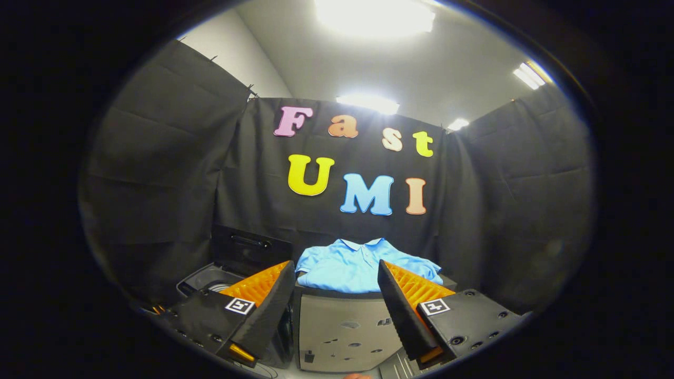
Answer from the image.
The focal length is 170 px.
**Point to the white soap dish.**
White soap dish not found

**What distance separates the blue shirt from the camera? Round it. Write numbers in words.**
Forty centimetres

